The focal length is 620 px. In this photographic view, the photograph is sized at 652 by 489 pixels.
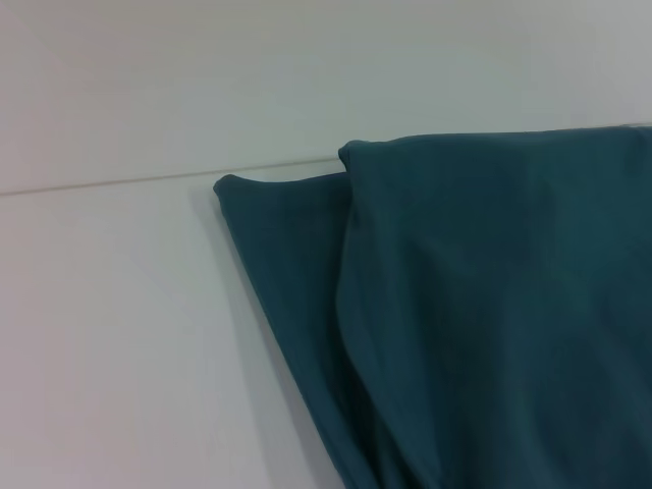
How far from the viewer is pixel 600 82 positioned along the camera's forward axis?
42.7cm

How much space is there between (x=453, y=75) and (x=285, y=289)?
0.708 ft

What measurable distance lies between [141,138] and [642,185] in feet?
0.906

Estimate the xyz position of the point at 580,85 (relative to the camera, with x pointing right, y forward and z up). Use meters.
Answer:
(0.176, 0.422, 0.110)

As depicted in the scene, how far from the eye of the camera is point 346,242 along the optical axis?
29.4 centimetres

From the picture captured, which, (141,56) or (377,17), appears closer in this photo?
(141,56)

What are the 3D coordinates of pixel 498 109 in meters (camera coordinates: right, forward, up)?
(0.112, 0.390, 0.087)

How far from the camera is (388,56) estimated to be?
418mm

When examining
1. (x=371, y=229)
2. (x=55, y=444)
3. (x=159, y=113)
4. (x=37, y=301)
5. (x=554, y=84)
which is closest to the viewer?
(x=55, y=444)

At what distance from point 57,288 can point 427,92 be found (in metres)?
0.250

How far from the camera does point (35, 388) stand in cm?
23.1

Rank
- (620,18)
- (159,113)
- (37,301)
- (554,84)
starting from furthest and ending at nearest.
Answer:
(620,18)
(554,84)
(159,113)
(37,301)

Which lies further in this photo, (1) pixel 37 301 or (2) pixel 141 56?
(2) pixel 141 56

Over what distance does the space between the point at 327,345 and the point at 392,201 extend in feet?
0.297

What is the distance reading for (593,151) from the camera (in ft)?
1.189

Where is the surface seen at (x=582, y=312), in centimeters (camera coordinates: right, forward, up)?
(11.9, 28.4, -2.9)

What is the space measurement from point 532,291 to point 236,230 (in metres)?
0.139

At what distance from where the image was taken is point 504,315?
0.270 meters

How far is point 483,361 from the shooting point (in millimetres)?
253

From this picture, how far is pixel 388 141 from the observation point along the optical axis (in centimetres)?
35.2

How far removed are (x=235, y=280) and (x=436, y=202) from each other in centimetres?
11.2

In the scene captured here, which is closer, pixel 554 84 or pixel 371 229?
pixel 371 229

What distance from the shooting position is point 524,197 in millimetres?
323
